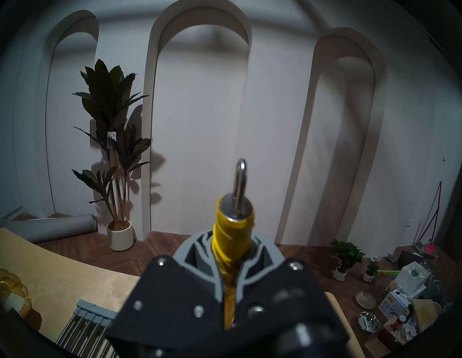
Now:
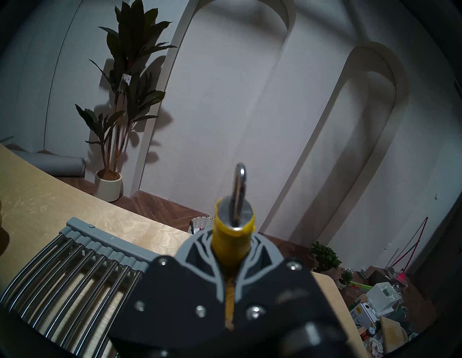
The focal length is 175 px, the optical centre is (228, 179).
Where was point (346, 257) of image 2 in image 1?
[368, 247]
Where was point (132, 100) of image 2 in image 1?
[122, 153]
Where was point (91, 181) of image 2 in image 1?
[104, 234]
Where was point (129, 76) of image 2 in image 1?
[114, 133]
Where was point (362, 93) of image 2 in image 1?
[339, 82]
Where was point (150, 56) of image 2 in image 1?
[128, 109]
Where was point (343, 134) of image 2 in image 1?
[332, 127]
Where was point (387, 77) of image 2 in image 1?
[359, 58]
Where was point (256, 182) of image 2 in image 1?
[258, 198]
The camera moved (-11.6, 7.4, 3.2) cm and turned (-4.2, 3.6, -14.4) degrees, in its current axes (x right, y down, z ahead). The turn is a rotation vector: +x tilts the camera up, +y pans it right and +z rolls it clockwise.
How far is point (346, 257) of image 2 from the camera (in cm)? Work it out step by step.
In image 1: (368, 247)
Lens distortion: too large to triangulate
Estimated depth ≈ 182.1 cm
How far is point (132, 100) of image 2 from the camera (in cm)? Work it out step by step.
In image 1: (122, 153)
Lens distortion: too large to triangulate
Estimated depth ≈ 117.2 cm
